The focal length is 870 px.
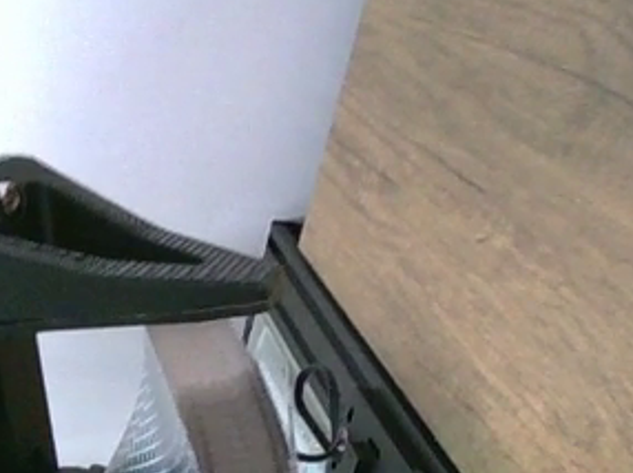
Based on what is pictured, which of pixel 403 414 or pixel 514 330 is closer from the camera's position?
pixel 514 330

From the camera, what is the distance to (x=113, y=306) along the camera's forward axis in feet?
0.52

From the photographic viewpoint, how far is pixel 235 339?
150mm

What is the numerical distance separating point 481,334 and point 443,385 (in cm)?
4.0

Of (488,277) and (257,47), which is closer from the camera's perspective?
(488,277)

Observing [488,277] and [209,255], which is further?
[488,277]

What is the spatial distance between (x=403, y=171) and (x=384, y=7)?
0.11 m

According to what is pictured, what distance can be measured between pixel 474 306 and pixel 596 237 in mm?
85

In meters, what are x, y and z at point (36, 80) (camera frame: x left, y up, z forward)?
(0.181, 0.100, 0.570)

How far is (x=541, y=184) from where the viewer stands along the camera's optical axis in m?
0.38

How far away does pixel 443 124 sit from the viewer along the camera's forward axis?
0.46 metres

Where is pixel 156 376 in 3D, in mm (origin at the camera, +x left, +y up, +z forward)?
(27, -24, 145)

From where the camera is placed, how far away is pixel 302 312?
1.982ft

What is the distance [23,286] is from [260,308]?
43mm

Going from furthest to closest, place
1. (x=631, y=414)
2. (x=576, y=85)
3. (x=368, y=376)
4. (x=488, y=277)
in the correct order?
(x=368, y=376)
(x=488, y=277)
(x=576, y=85)
(x=631, y=414)

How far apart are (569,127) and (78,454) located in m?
0.51

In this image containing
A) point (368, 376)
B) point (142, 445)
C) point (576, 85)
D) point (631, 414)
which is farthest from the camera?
point (368, 376)

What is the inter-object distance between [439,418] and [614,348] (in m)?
0.12

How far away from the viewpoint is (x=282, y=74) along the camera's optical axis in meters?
0.62

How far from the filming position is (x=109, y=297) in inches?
6.17

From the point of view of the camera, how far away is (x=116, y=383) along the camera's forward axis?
0.69 meters

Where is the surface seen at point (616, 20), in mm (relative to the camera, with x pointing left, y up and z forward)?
(-116, 82, 350)

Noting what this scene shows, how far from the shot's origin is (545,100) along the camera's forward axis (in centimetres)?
38.5
